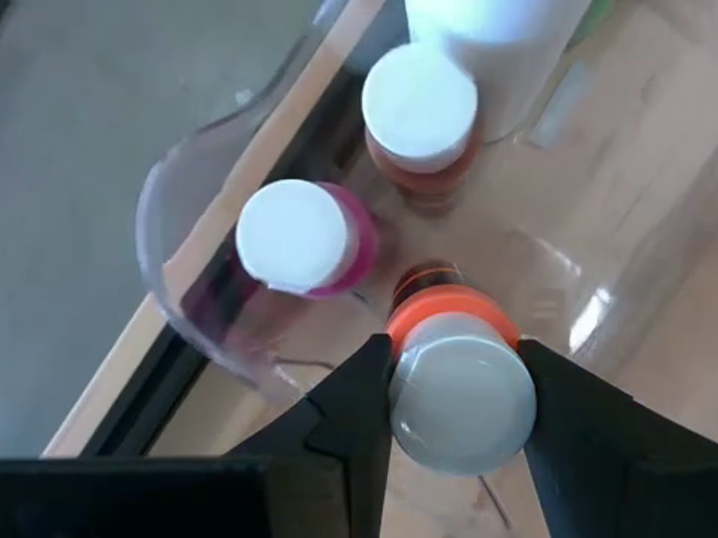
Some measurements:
How far is the pink bottle at (301, 244) from where the picture was taken? Reply in plain English. -> Somewhere near 11.8 cm.
I need to know if the red bottle at (421, 120) is closer than 6 cm to the camera. Write 1 for yes and 0 for no. -> 0
Order the spot at pixel (135, 181) and the small orange bottle at (450, 374) by distance to the camera: which is closest? Reply in plain English. -> The small orange bottle at (450, 374) is the nearer one.
What's the range from the camera to the spot at pixel (108, 117)? Reply in plain English. -> That's 115.7 cm.
